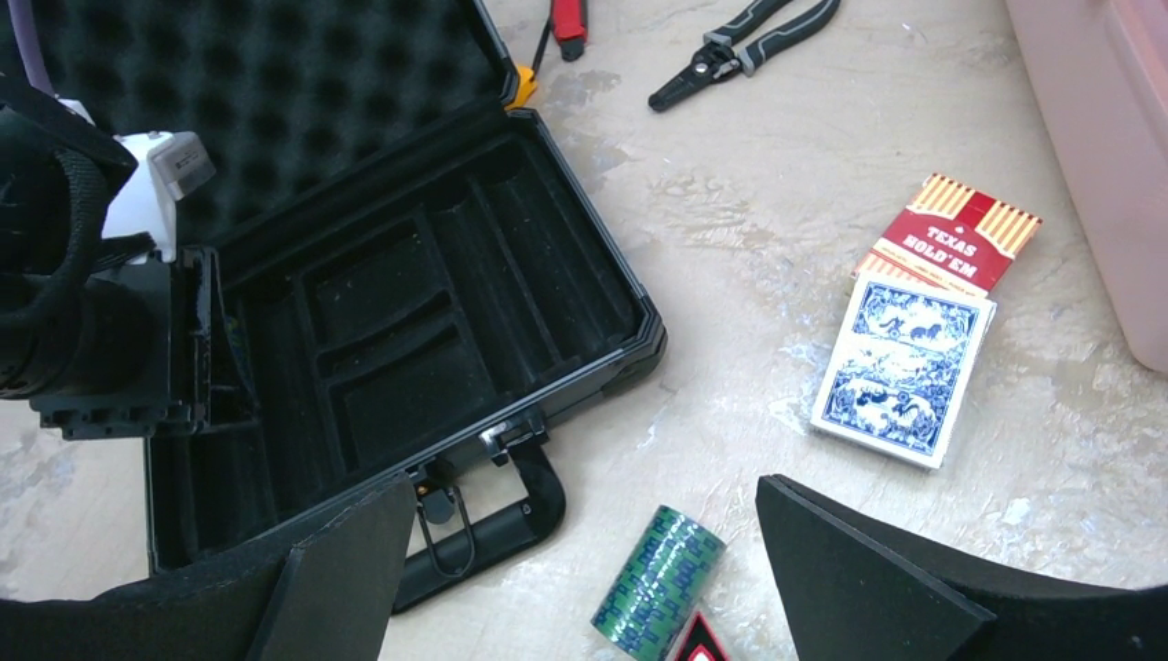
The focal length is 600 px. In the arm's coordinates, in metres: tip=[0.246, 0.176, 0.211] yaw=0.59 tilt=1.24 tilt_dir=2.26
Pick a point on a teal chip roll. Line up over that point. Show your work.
Teal chip roll: at (657, 579)
Where the gripper would land: (673, 569)
Error right in the picture ≈ -0.008 m
Error up in the picture ≈ -0.004 m
Picture right, in the arm's axes = (cos(yaw), sin(yaw)) = (cos(0.59), sin(0.59)) = (0.831, 0.556)
Picture up, in the arm's axes = (-sin(yaw), cos(yaw)) = (-0.556, 0.831)
Move = error right × picture right + error up × picture up = -0.008 × (0.831, 0.556) + (-0.004) × (-0.556, 0.831) = (-0.004, -0.008) m
New position = tip + move = (0.246, 0.176) + (-0.004, -0.008) = (0.242, 0.168) m
Distance to move = √((-0.004)² + (-0.008)²) = 0.009 m
Lined up before the move (within 0.02 m)? 0.009 < 0.02, so yes
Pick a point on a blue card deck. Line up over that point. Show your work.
Blue card deck: at (902, 369)
Where the gripper would land: (673, 569)
Error right in the picture ≈ 0.124 m
Error up in the picture ≈ 0.092 m
Picture right, in the arm's axes = (cos(yaw), sin(yaw)) = (cos(0.59), sin(0.59)) = (0.831, 0.556)
Picture up, in the arm's axes = (-sin(yaw), cos(yaw)) = (-0.556, 0.831)
Move = error right × picture right + error up × picture up = 0.124 × (0.831, 0.556) + 0.092 × (-0.556, 0.831) = (0.052, 0.145) m
New position = tip + move = (0.246, 0.176) + (0.052, 0.145) = (0.298, 0.321) m
Distance to move = √(0.052² + 0.145²) = 0.154 m
Lined up before the move (within 0.02 m)? 0.154 ≥ 0.02, so no
